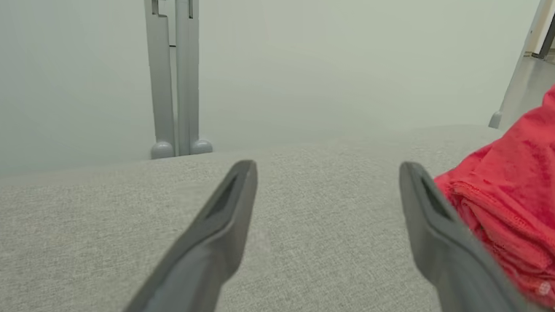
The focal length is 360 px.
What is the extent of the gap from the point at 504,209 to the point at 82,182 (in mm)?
364

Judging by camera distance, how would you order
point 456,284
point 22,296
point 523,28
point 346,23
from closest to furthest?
1. point 456,284
2. point 22,296
3. point 346,23
4. point 523,28

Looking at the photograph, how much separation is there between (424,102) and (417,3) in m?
0.264

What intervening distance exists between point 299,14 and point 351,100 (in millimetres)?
240

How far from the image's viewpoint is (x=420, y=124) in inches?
37.29

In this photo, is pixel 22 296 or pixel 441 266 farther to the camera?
pixel 22 296

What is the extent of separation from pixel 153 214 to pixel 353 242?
16.5cm

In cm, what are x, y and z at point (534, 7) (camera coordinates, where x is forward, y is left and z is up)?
(90.9, -71.9, 41.9)

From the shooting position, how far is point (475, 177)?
0.287 meters

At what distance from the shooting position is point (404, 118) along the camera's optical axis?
91.2 cm

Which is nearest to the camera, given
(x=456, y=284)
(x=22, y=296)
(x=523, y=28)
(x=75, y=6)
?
(x=456, y=284)

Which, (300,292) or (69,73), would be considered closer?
(300,292)

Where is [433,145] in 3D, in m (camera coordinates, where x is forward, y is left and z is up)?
(0.487, -0.222, 0.015)

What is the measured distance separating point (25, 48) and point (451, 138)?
65.1 cm

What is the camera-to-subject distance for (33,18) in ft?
1.765

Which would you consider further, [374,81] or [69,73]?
[374,81]

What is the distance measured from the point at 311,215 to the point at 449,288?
24.3 centimetres

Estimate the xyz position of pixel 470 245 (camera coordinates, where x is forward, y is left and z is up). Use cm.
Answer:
(7.2, -4.1, -1.9)

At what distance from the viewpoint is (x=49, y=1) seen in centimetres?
53.5

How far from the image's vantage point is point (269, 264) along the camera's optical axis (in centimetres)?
25.8

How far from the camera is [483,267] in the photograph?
0.068m

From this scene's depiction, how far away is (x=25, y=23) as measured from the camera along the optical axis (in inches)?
21.13

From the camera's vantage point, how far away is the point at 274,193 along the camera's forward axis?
0.342 m
